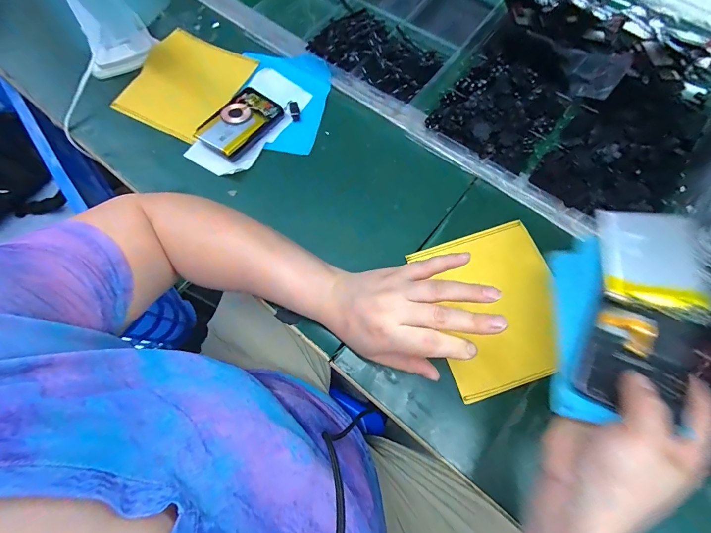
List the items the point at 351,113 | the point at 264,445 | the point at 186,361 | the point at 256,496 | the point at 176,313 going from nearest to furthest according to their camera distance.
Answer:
the point at 256,496 → the point at 264,445 → the point at 186,361 → the point at 351,113 → the point at 176,313

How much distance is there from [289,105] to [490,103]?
0.27 metres

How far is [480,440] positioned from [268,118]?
18.81 inches

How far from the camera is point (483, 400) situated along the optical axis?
338 mm

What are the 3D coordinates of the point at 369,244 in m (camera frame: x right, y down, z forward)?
(0.021, -0.033, 0.510)

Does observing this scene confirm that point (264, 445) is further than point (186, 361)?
No

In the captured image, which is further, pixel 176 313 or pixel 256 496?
pixel 176 313

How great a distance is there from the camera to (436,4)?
0.56 m

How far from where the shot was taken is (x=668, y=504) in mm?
215

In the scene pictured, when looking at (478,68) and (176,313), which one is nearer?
(478,68)

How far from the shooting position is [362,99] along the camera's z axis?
0.47 m

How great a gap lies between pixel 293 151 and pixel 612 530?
18.93 inches

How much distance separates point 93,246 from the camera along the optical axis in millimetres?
259

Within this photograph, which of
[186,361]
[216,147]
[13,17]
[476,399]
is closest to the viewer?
[186,361]

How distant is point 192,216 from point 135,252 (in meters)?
0.06

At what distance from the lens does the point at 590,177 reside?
0.41 metres

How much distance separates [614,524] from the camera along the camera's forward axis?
21.7cm

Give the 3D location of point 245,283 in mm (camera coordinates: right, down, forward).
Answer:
(-111, 17, 331)

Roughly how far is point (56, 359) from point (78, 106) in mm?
467

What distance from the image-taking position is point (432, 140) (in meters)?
0.45

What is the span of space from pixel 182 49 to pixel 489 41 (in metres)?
0.47

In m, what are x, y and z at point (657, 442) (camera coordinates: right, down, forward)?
(0.201, 0.117, 0.219)

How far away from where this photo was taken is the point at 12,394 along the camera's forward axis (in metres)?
0.17
